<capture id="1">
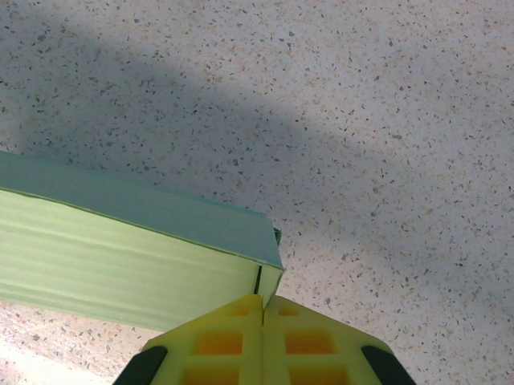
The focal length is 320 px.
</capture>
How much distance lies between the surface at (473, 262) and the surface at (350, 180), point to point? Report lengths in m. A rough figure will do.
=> Approx. 0.11 m
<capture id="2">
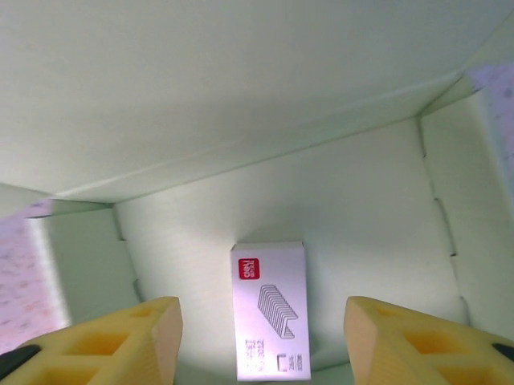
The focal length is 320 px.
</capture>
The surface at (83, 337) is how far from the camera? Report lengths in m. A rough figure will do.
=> Approx. 0.07 m
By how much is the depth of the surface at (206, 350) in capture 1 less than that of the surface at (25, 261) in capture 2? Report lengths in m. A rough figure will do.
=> 0.08 m
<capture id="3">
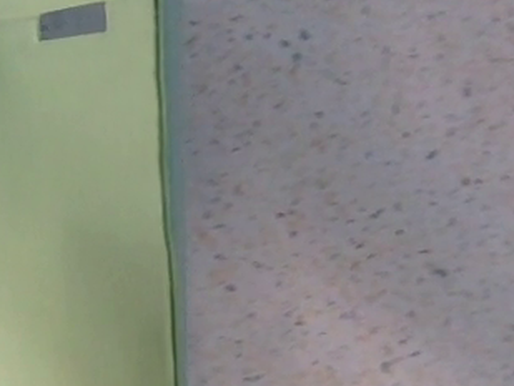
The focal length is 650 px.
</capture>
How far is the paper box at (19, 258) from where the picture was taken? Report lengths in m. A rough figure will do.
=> Approx. 0.14 m
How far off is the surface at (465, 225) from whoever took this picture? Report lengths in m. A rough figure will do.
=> Approx. 0.28 m
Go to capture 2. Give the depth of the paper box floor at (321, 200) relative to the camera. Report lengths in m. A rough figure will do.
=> Approx. 0.14 m
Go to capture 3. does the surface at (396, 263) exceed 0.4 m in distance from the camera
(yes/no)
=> No
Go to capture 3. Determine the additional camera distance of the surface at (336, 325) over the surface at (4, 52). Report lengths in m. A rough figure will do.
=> Approx. 0.11 m
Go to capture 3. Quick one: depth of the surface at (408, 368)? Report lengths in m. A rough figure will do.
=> Approx. 0.26 m
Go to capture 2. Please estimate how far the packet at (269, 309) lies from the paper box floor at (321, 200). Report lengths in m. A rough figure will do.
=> Approx. 0.05 m
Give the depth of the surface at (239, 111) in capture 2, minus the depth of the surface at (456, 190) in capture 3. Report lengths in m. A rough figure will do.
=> -0.19 m
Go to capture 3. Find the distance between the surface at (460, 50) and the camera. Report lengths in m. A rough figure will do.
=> Approx. 0.28 m
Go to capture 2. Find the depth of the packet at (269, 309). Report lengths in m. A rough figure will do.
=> Approx. 0.13 m
